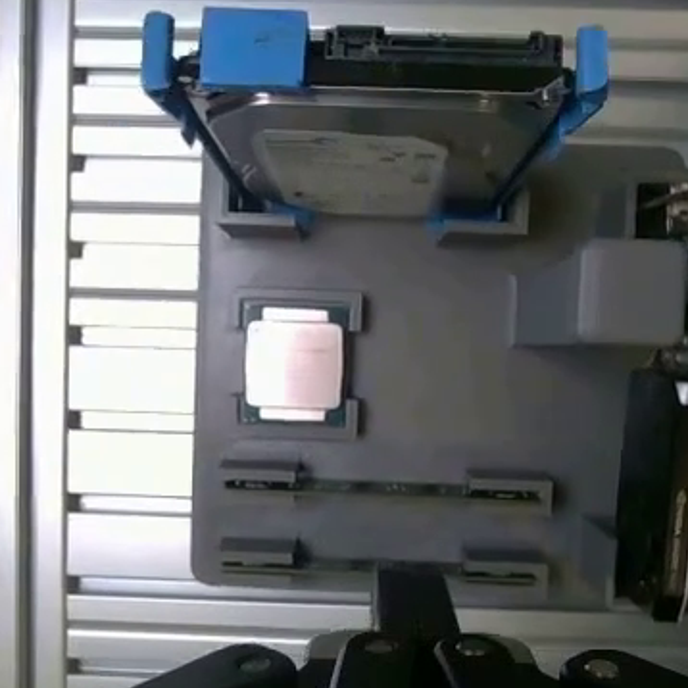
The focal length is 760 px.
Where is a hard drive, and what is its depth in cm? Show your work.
Location: (352, 122)
Endpoints: (162, 105), (577, 127)
Apparent size = √((577 − 162)² + (127 − 105)²) = 416 px
Physical size ≈ 11.3 cm
Distance = focal length × physical size ÷ apparent size = 760 × 11.3 ÷ 416 = 20.6 cm
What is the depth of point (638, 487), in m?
0.30
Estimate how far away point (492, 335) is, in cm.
34.1
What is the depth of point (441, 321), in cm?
34.2
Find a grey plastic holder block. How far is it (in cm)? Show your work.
Location: (617, 294)
Endpoints: (599, 239), (599, 344)
Apparent size = 344 − 239 = 105 px
Physical size ≈ 2.8 cm
Distance = focal length × physical size ÷ apparent size = 760 × 2.8 ÷ 105 = 20.3 cm
